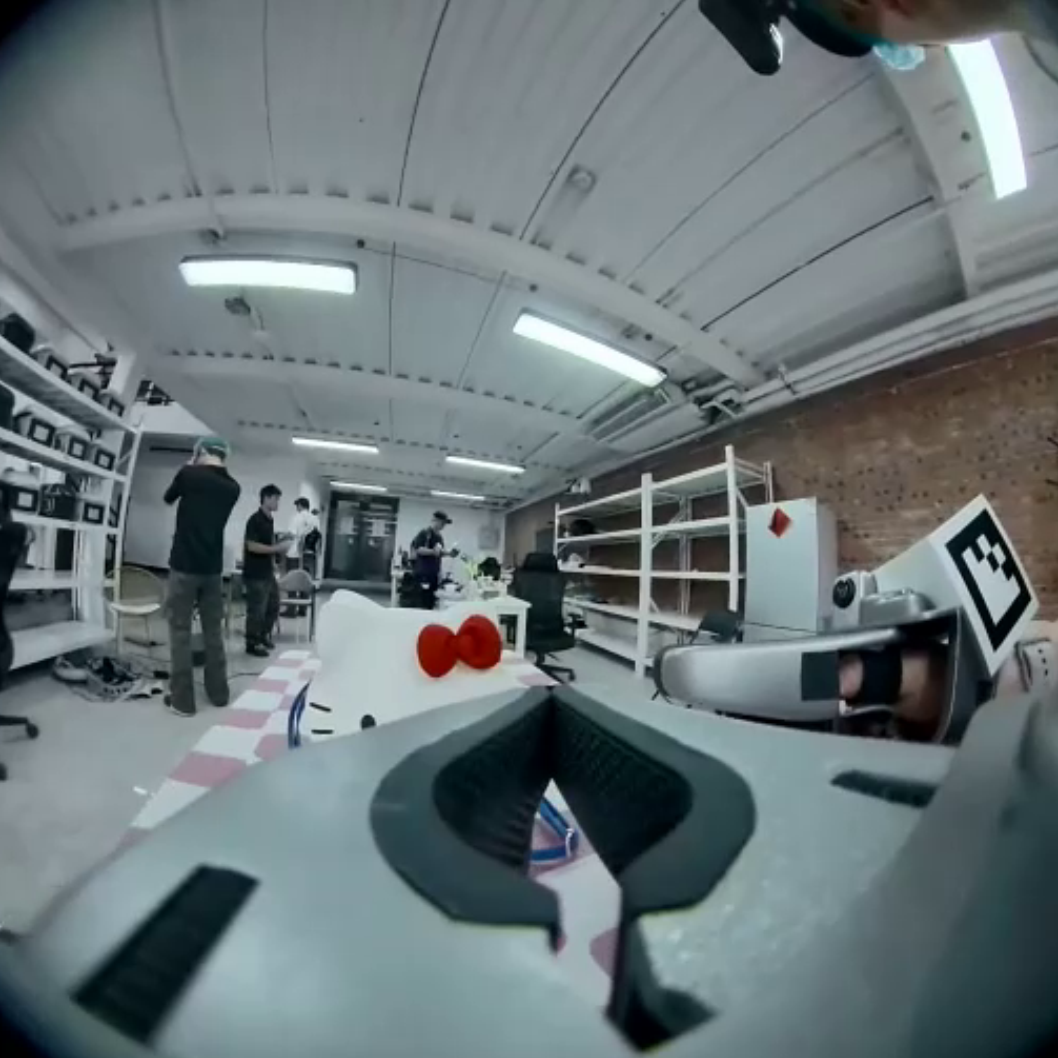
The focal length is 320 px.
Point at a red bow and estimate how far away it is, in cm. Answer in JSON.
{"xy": [478, 644], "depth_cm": 35.0}
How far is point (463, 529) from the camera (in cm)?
559.1
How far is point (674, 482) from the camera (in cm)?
291.2
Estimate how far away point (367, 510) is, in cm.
531.1
